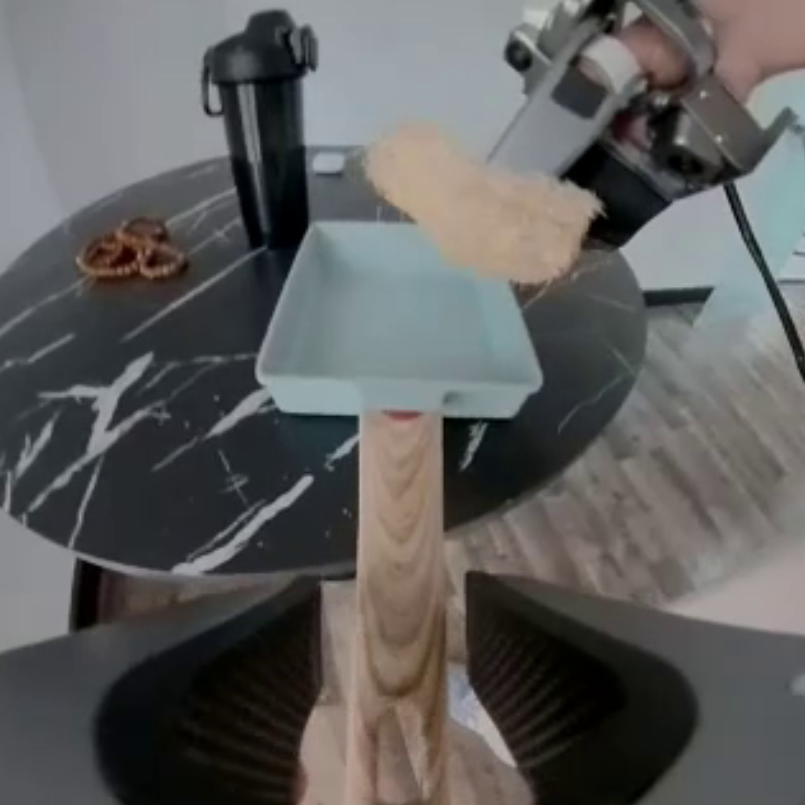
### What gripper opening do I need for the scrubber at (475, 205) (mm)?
38

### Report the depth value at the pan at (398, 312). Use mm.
302

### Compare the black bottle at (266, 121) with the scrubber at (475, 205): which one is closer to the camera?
scrubber

